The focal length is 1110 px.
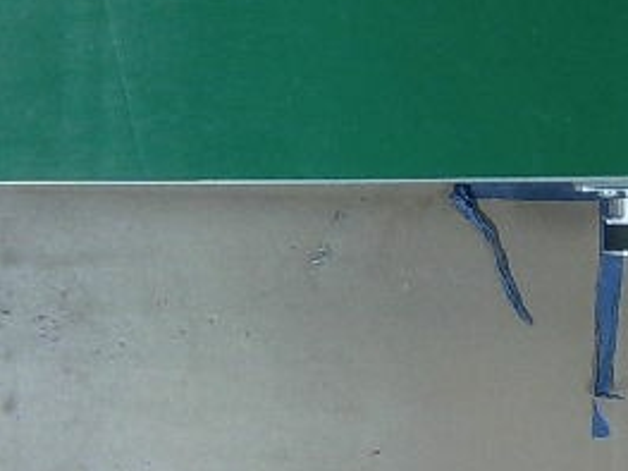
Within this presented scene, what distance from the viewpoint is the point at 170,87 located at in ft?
1.272

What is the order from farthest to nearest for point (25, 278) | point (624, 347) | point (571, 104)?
point (25, 278)
point (624, 347)
point (571, 104)

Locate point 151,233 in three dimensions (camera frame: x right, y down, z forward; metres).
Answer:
(-0.065, -0.001, 0.464)

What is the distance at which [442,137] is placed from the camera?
376 mm

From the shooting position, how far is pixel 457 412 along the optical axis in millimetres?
450

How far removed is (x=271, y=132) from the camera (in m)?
0.383

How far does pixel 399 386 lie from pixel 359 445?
0.030 m

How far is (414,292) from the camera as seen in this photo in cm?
45.0

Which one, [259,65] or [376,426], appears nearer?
[259,65]

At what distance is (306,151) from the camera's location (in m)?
0.381

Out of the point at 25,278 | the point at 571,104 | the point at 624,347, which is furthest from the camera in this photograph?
the point at 25,278

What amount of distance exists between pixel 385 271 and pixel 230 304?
0.065 meters

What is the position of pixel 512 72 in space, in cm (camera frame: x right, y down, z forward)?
(6.7, -5.5, 37.3)

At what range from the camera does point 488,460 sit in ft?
1.475

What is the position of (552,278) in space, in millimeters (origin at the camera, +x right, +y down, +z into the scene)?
(96, 17, 442)

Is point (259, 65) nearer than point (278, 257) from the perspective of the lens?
Yes

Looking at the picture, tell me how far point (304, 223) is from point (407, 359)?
0.069 m

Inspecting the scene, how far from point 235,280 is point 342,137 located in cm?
10.4

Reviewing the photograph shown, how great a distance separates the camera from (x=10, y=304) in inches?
18.62

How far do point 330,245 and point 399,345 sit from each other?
1.96 inches

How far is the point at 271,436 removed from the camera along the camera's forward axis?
0.461 metres

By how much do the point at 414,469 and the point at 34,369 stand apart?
0.161m

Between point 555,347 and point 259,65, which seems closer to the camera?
point 259,65
